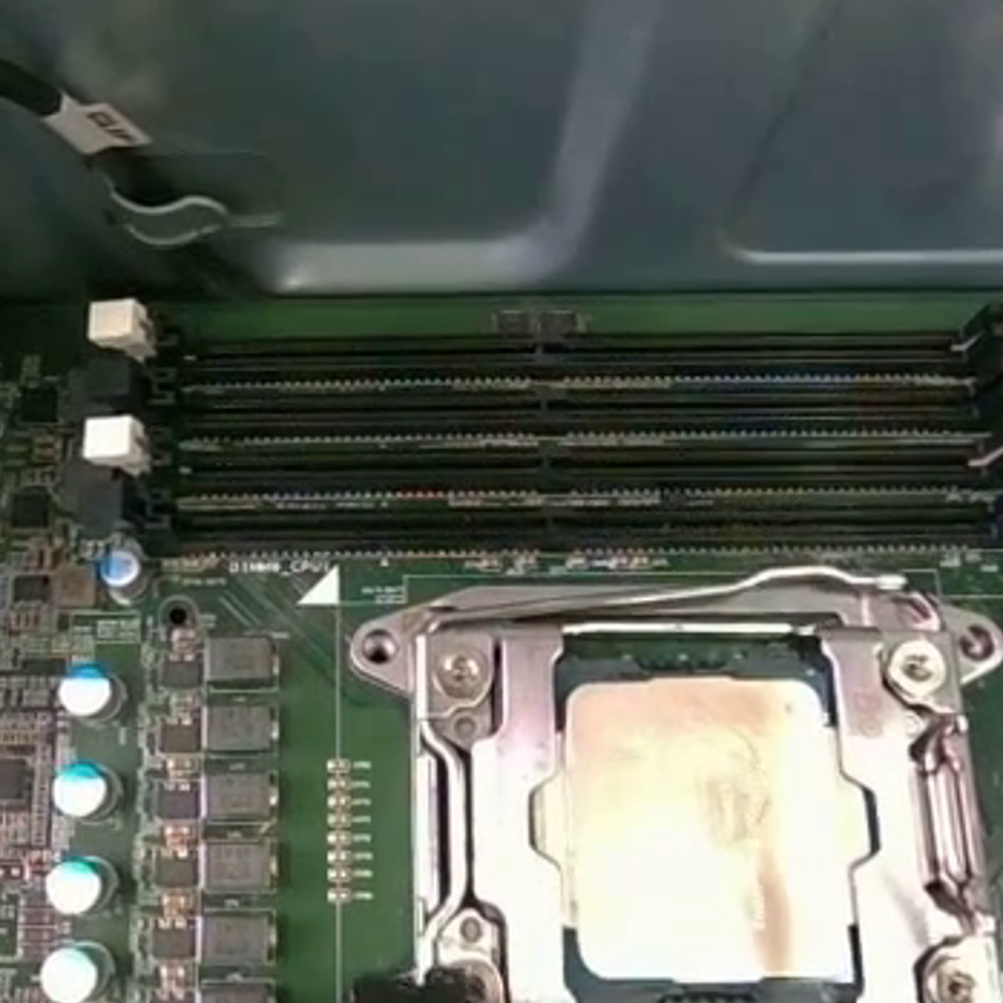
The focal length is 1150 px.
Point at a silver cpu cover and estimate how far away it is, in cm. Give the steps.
Location: (742, 849)
Edges: (419, 856), (978, 821)
Size in the image = √((978 − 419)² + (856 − 821)²) = 560 px
Real size ≈ 8.2 cm
Distance = focal length × real size ÷ size in the image = 1150 × 8.2 ÷ 560 = 16.8 cm
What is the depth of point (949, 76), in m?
0.15
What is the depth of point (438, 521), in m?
0.18
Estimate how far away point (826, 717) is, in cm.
17.1
